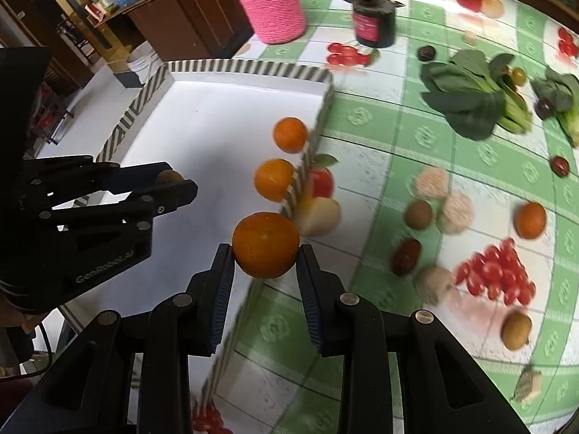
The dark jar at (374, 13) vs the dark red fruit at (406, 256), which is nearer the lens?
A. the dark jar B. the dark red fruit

B.

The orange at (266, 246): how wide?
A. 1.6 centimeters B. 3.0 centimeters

B.

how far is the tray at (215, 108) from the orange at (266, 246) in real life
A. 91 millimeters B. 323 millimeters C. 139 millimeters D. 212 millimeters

D.

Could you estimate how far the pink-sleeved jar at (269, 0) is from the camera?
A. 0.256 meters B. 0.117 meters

A.

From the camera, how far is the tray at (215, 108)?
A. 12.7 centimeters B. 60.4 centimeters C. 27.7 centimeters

C.

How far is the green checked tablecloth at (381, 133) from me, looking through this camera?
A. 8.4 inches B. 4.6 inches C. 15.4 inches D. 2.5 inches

A.

